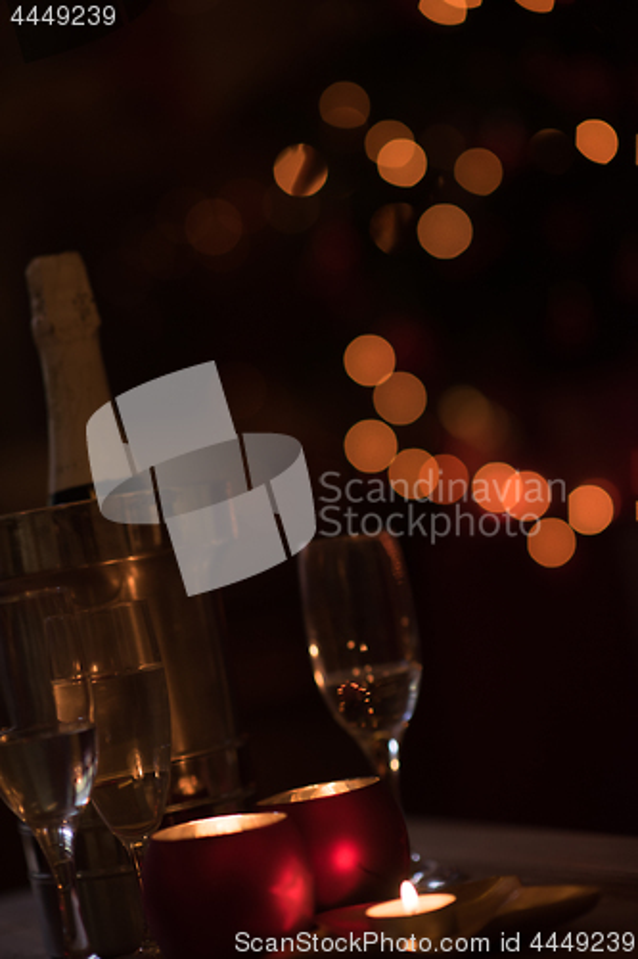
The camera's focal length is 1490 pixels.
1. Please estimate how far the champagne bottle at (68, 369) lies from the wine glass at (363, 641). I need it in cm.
24.9 cm or so.
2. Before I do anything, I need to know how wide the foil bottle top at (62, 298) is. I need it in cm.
It's about 3.8 cm across.
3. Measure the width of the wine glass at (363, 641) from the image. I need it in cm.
That'd be about 6.7 cm.
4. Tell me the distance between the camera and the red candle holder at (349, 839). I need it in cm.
Somewhere near 76.3 cm.
